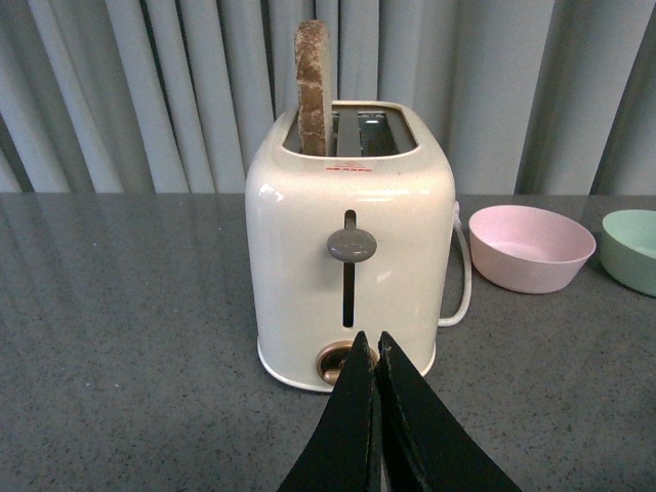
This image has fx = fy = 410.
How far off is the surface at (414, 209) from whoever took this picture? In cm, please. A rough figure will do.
roughly 22 centimetres
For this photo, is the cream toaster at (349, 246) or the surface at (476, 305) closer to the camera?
the cream toaster at (349, 246)
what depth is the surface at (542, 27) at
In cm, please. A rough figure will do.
roughly 48 centimetres
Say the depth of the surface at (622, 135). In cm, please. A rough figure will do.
roughly 57 centimetres
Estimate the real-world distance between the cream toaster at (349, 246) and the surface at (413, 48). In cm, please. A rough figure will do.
roughly 40 centimetres
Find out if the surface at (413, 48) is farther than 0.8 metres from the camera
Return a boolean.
false
